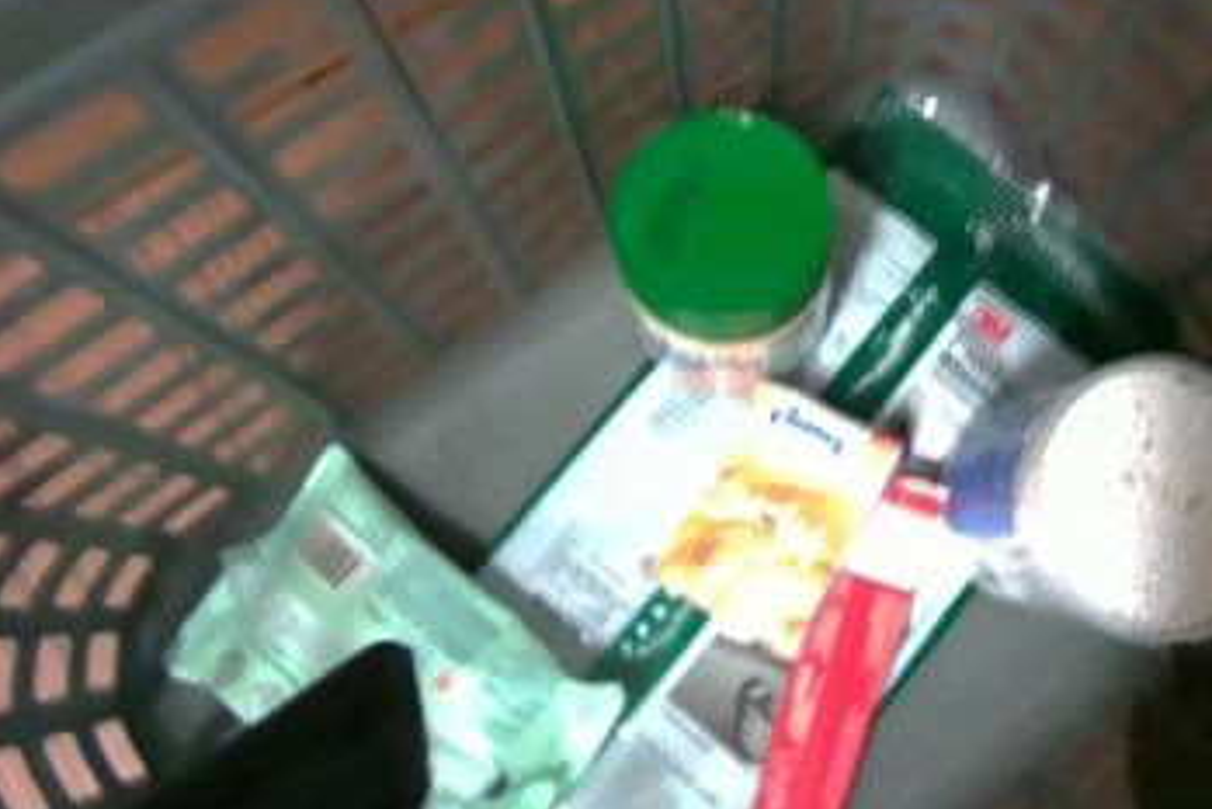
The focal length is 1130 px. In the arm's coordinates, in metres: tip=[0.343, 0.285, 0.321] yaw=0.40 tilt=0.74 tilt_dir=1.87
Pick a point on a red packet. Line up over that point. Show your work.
Red packet: pixel (852, 644)
Spot straight below the gripper: (693, 644)
Offset right in the picture ~ 0.051 m
Offset up in the picture ~ 0.001 m
Picture right, in the arm's axes = (cos(yaw), sin(yaw)) = (cos(0.40), sin(0.40)) = (0.921, 0.389)
Picture up, in the arm's axes = (-sin(yaw), cos(yaw)) = (-0.389, 0.921)
Move = offset right * picture right + offset up * picture up = 0.051 * (0.921, 0.389) + 0.001 * (-0.389, 0.921) = (0.047, 0.021) m
Target = tip + move = (0.343, 0.285) + (0.047, 0.021) = (0.390, 0.306) m
Length of the move = sqrt(0.047**2 + 0.021**2) = 0.051 m
Already lined up (within 0.02 m)? 0.051 >= 0.02, so no
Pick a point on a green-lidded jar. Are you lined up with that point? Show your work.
Green-lidded jar: pixel (720, 217)
Spot straight below the gripper: (693, 644)
Offset right in the picture ~ 0.002 m
Offset up in the picture ~ 0.121 m
Picture right, in the arm's axes = (cos(yaw), sin(yaw)) = (cos(0.40), sin(0.40)) = (0.921, 0.389)
Picture up, in the arm's axes = (-sin(yaw), cos(yaw)) = (-0.389, 0.921)
Move = offset right * picture right + offset up * picture up = 0.002 * (0.921, 0.389) + 0.121 * (-0.389, 0.921) = (-0.045, 0.112) m
Target = tip + move = (0.343, 0.285) + (-0.045, 0.112) = (0.298, 0.397) m
Length of the move = sqrt((-0.045)**2 + 0.112**2) = 0.121 m
Lined up (within 0.02 m)? 0.121 >= 0.02, so no
